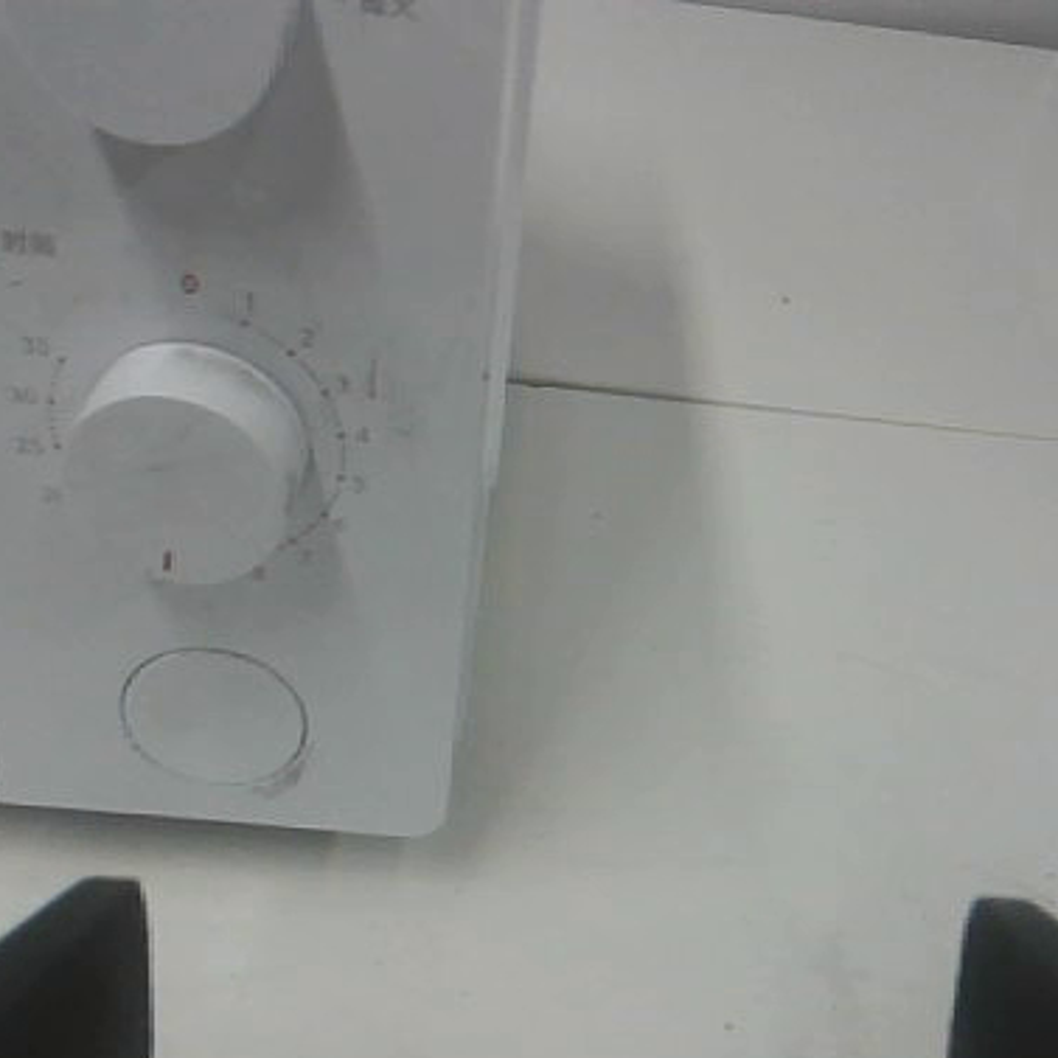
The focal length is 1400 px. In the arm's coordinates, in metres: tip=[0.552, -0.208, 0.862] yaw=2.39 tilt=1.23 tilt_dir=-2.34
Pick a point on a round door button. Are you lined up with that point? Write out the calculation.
Round door button: at (211, 717)
Spot straight below the gripper: below the picture
Offset right in the picture ≈ -0.059 m
Offset up in the picture ≈ 0.124 m
Picture right, in the arm's axes = (cos(yaw), sin(yaw)) = (cos(2.39), sin(2.39)) = (-0.731, 0.683)
Picture up, in the arm's axes = (-sin(yaw), cos(yaw)) = (-0.683, -0.731)
Move = offset right * picture right + offset up * picture up = -0.059 * (-0.731, 0.683) + 0.124 * (-0.683, -0.731) = (-0.042, -0.131) m
Target = tip + move = (0.552, -0.208) + (-0.042, -0.131) = (0.510, -0.339) m
Distance to move = sqrt((-0.042)^2 + (-0.131)^2) = 0.138 m
Lined up (within 0.02 m)? 0.138 >= 0.02, so no
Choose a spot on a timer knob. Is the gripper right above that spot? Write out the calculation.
Timer knob: at (183, 464)
Spot straight below the gripper: below the picture
Offset right in the picture ≈ -0.056 m
Offset up in the picture ≈ 0.114 m
Picture right, in the arm's axes = (cos(yaw), sin(yaw)) = (cos(2.39), sin(2.39)) = (-0.731, 0.683)
Picture up, in the arm's axes = (-sin(yaw), cos(yaw)) = (-0.683, -0.731)
Move = offset right * picture right + offset up * picture up = -0.056 * (-0.731, 0.683) + 0.114 * (-0.683, -0.731) = (-0.037, -0.122) m
Target = tip + move = (0.552, -0.208) + (-0.037, -0.122) = (0.515, -0.330) m
Distance to move = sqrt((-0.037)^2 + (-0.122)^2) = 0.127 m
Lined up (within 0.02 m)? 0.127 >= 0.02, so no
